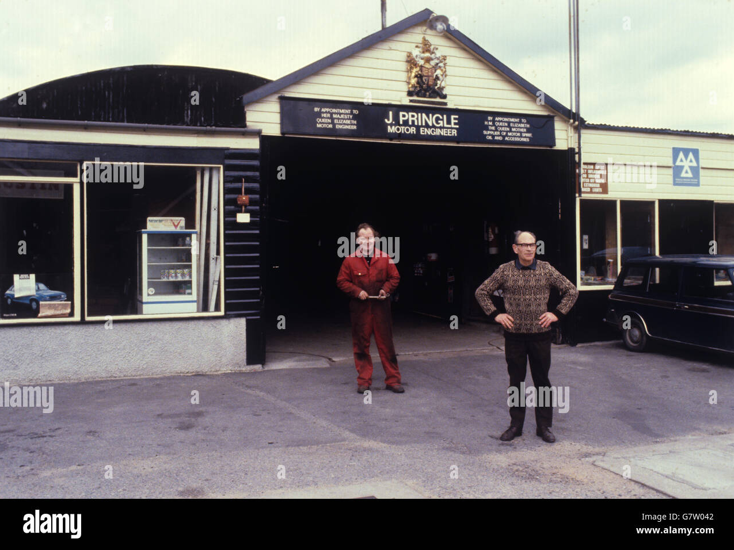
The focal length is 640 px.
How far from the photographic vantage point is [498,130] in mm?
10464

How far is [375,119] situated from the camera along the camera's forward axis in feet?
31.9

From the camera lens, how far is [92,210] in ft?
28.8

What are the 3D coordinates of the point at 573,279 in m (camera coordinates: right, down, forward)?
(3.61, 0.09, 11.15)

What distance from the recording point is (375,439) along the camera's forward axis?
588 centimetres

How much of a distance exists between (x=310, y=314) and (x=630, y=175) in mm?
8881

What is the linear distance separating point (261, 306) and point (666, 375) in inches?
227

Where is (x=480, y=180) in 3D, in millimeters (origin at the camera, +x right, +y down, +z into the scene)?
(2415, -2005, 13573)

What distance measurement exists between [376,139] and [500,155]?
108 inches

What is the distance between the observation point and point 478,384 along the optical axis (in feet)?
27.1

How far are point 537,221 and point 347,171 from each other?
14.4ft

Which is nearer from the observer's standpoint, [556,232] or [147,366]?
[147,366]

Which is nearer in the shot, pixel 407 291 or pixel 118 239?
pixel 118 239

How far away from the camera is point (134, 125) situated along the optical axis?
8687 mm

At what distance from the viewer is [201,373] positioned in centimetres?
900

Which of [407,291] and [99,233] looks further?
[407,291]

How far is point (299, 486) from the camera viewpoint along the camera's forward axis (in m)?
4.64

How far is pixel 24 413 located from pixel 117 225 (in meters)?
3.03

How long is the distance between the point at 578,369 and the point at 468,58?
203 inches

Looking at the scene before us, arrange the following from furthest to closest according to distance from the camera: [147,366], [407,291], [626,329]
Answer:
[407,291]
[626,329]
[147,366]

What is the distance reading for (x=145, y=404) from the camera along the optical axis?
7248 millimetres

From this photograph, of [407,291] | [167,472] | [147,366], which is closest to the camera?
[167,472]

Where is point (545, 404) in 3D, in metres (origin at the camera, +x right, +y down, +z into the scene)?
(1.65, 1.20, 5.90)
